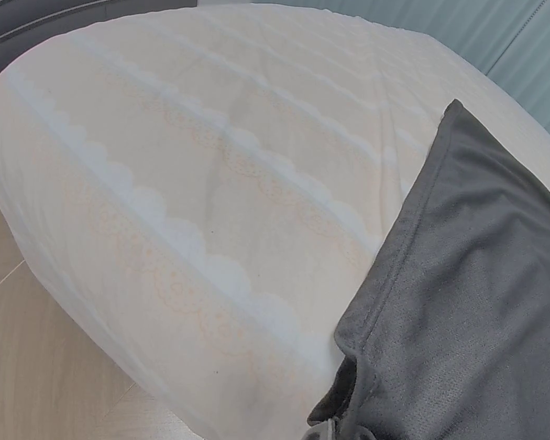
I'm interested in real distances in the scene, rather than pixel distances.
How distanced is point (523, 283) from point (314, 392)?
197 millimetres

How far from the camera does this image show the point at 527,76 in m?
0.993

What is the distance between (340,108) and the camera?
0.811 feet

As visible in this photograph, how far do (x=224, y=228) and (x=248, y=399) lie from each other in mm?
81

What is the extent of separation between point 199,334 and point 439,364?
0.400 ft

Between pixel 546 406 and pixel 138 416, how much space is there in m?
0.581

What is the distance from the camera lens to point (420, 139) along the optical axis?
254 mm

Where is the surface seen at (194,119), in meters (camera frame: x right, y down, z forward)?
(-0.056, -0.069, 0.188)

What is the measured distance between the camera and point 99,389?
1.338 ft

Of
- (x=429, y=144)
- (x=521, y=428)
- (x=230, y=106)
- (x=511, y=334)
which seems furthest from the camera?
(x=429, y=144)

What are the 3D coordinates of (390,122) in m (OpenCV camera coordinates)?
(0.106, -0.099, 0.248)

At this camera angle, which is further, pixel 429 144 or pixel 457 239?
pixel 429 144

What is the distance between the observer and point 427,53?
638 mm

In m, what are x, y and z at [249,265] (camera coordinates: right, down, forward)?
(-0.012, 0.021, 0.128)

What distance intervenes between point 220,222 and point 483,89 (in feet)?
2.868

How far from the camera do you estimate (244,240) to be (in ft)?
0.445

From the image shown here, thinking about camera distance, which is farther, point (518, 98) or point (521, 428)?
point (518, 98)

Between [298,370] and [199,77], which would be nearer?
[298,370]

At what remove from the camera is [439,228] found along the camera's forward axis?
0.171 metres

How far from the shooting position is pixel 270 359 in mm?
105

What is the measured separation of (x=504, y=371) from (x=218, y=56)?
355 millimetres

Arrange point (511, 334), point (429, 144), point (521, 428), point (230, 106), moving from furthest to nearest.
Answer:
point (429, 144)
point (230, 106)
point (511, 334)
point (521, 428)

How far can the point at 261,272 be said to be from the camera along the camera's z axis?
0.415 feet
